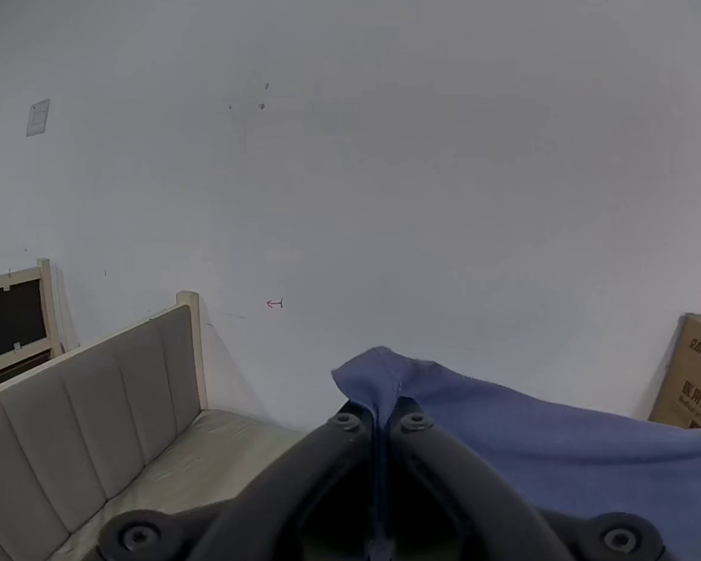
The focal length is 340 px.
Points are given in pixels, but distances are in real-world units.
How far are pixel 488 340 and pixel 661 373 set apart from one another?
65.7 cm

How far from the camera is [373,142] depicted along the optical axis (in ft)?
2.656

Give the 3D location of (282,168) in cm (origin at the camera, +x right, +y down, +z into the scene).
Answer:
(-18.7, -29.7, 87.0)

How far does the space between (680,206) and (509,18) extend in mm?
746

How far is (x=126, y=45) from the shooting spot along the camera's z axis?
87.9 centimetres

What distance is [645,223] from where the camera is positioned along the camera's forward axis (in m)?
0.698

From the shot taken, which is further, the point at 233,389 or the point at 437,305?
the point at 233,389

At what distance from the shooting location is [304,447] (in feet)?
0.267

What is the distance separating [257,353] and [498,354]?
701mm

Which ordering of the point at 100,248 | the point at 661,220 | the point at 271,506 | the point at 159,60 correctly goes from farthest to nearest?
the point at 100,248 > the point at 159,60 > the point at 661,220 > the point at 271,506

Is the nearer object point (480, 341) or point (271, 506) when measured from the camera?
point (271, 506)

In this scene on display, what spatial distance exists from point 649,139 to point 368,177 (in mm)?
823

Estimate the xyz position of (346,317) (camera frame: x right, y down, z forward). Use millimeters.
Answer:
(-13, 102, 925)

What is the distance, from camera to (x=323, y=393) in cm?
99.0

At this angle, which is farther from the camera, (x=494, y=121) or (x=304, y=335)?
(x=304, y=335)

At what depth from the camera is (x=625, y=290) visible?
752 mm

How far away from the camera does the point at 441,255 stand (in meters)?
0.839

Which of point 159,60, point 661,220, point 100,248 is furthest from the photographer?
point 100,248

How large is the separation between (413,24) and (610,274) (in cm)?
87.6

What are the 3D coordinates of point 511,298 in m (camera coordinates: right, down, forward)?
(0.420, 0.054, 0.825)

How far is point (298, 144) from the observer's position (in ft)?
2.780

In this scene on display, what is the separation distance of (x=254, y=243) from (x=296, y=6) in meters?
0.705

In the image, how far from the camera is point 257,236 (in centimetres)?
92.4
